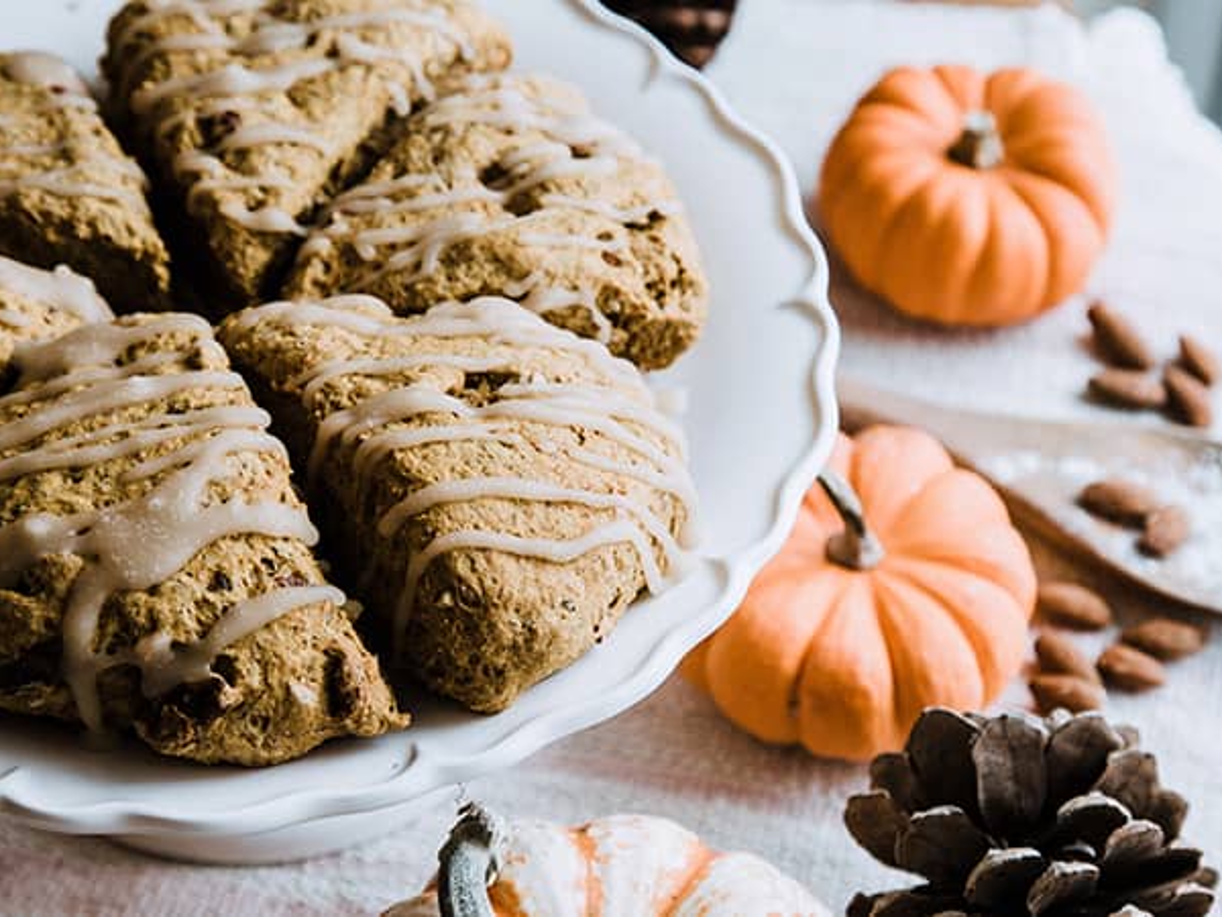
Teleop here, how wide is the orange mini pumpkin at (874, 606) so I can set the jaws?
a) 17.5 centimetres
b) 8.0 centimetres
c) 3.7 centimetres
b) 8.0 centimetres
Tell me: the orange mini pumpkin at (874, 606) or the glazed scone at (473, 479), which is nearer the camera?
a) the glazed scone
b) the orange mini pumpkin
a) the glazed scone
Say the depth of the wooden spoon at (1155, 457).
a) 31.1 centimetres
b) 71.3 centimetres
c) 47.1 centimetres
b) 71.3 centimetres
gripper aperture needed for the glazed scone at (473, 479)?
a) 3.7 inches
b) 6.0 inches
a) 3.7 inches
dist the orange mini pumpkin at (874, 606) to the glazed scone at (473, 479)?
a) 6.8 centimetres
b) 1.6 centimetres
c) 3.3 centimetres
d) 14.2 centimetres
d) 14.2 centimetres
